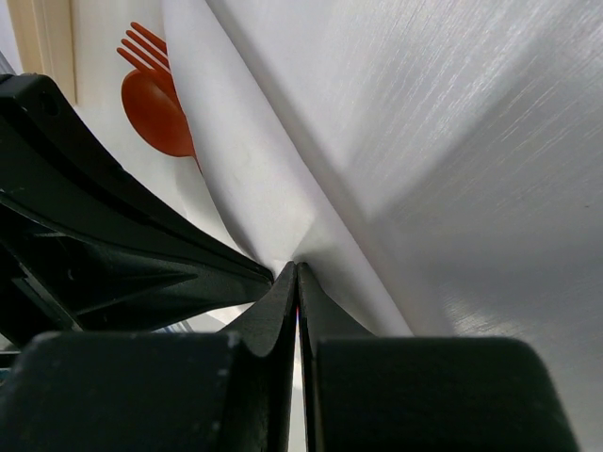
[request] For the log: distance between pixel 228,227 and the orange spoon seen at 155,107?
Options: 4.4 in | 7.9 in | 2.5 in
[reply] 2.5 in
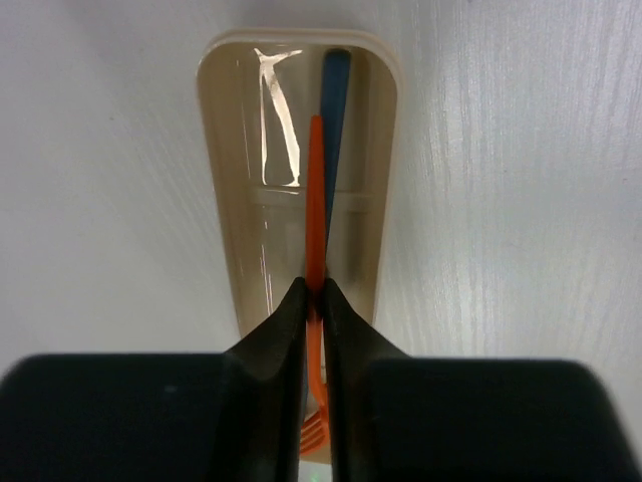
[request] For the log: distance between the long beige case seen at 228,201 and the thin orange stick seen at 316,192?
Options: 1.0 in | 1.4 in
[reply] 1.4 in
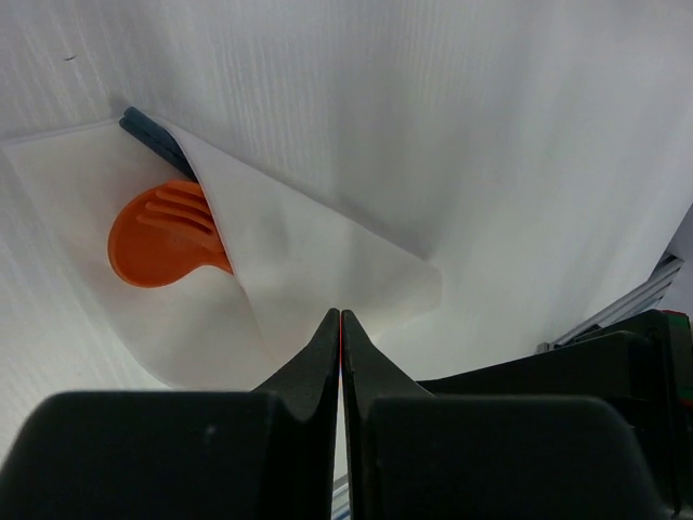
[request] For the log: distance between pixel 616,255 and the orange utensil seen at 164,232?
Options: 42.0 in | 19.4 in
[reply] 19.4 in
